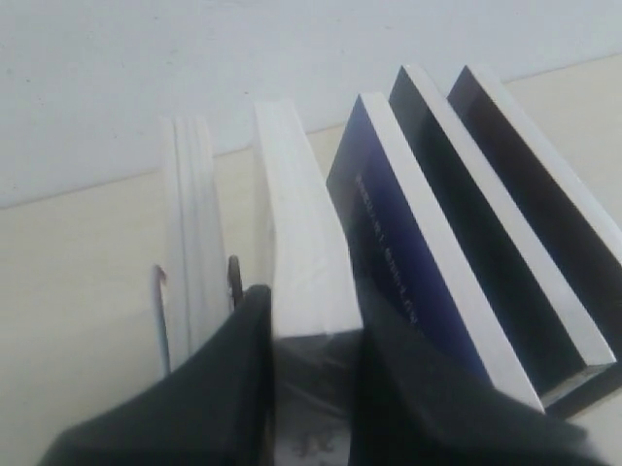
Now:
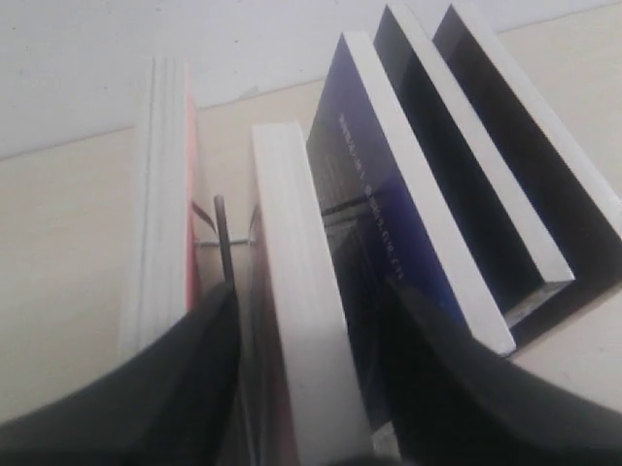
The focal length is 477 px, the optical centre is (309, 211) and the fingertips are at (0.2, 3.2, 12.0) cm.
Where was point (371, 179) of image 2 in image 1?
[390, 240]
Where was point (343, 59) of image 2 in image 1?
[360, 120]
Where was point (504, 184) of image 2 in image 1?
[528, 245]
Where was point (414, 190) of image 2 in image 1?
[434, 248]
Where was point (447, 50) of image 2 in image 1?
[462, 108]
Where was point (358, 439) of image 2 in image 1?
out of view
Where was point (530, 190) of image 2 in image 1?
[557, 254]
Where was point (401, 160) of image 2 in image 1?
[420, 218]
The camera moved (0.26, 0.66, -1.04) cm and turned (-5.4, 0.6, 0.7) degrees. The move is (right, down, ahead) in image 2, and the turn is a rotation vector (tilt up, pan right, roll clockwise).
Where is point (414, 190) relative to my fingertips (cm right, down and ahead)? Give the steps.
Match in image 1: (434, 248)
Lens distortion: small
Without the rotation = (434, 248) rotated by (5.4, -0.6, -0.7) degrees = (429, 201)
Disparity in x = 429 − 414 = 15 px
Pixels from centre = 429 − 309 = 120 px
Depth = (focal length × move right − pixels from centre × move ahead) ÷ disparity = (477 × 0.26 − 120 × (-1.04)) ÷ 15 = (124.02 − (-124.8)) ÷ 15 = 248.82 ÷ 15 = 16.6 cm
Right of the camera = (x − centre x) × depth ÷ focal length = (414 − 309) × 16.6 ÷ 477 = 3.7 cm
Down from the camera = (y − centre y) × depth ÷ focal length = (190 − 211) × 16.6 ÷ 477 = -0.7 cm
Offset = (right, down, depth) − fingertips = (3.7, -0.7, 16.6) − (0.2, 3.2, 12.0) = (3.5, -3.9, 4.6) cm
Between the fingers? no
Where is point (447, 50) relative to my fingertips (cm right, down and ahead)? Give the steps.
Match in image 1: (462, 108)
Lens distortion: small
Without the rotation = (462, 108) rotated by (5.4, -0.6, -0.7) degrees = (459, 58)
Disparity in x = 459 − 447 = 12 px
Pixels from centre = 459 − 309 = 150 px
Depth = (focal length × move right − pixels from centre × move ahead) ÷ disparity = (477 × 0.26 − 150 × (-1.04)) ÷ 12 = (124.02 − (-156)) ÷ 12 = 280.02 ÷ 12 = 23.3 cm
Right of the camera = (x − centre x) × depth ÷ focal length = (447 − 309) × 23.3 ÷ 477 = 6.7 cm
Down from the camera = (y − centre y) × depth ÷ focal length = (50 − 211) × 23.3 ÷ 477 = -7.9 cm
Offset = (right, down, depth) − fingertips = (6.7, -7.9, 23.3) − (0.2, 3.2, 12.0) = (6.5, -11.1, 11.3) cm
Between the fingers? no
